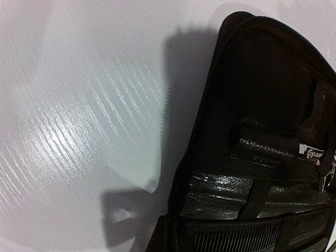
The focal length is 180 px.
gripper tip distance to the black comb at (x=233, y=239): 0.049 m
